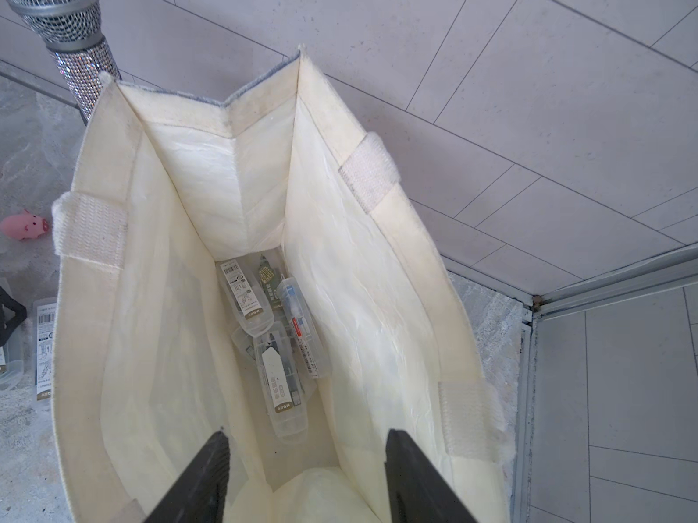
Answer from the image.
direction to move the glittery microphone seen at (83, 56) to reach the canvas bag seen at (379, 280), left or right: right
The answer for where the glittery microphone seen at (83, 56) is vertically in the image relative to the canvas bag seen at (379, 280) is up.
